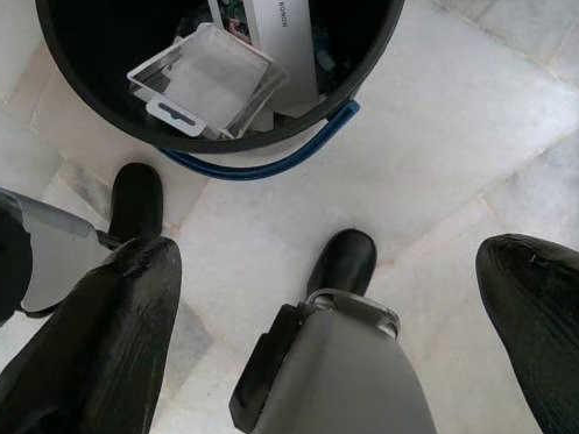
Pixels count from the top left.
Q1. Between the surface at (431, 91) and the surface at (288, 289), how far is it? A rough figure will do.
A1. 31 cm

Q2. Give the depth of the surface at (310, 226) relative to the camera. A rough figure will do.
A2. 62 cm

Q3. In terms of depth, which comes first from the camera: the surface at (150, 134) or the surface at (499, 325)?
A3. The surface at (499, 325)

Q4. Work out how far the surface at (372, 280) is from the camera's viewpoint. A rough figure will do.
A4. 62 cm

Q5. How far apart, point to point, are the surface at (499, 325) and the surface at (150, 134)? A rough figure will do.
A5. 32 cm

